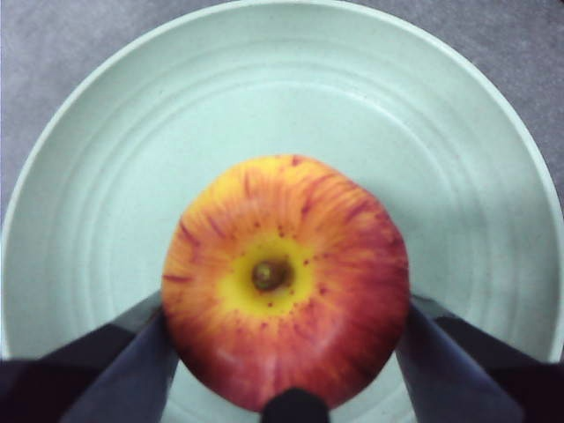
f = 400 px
Input: How do the apple located at x=286, y=282 and the green plate located at x=265, y=88 compare, which is closer to the camera? Answer in a sentence.
Output: The apple is closest.
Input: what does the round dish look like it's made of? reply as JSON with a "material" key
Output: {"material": "plastic"}
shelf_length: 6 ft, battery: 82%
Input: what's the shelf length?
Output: 6 ft
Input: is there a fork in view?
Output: No, there's no fork in view.
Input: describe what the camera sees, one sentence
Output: A red and yellow fruit sits on a pale green plate on a grey surface, with dark gripper fingers at the bottom of the frame.
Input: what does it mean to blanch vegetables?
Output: Boil briefly, then chill in ice water.
Input: Tell me how far into the scene pixel x=34, y=324 sits, measured from the camera. Answer in a sentence.
Output: The camera is 15.8 cm from pixel x=34, y=324.
